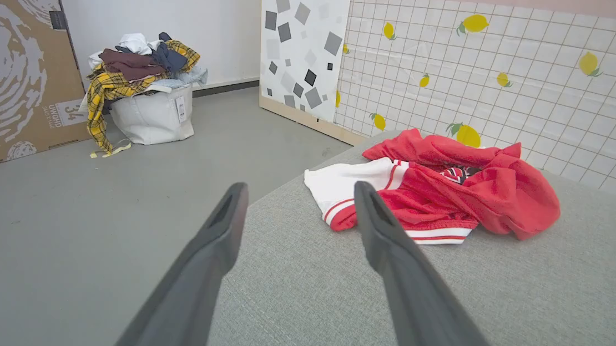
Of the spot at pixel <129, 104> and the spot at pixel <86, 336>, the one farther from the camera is the spot at pixel <129, 104>.
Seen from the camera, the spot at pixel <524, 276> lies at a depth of 25.9 centimetres.
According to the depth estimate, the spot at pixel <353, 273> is 26.0 centimetres from the camera.
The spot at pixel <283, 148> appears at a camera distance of 125.3 centimetres.
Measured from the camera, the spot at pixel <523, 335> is 21.5 centimetres away.
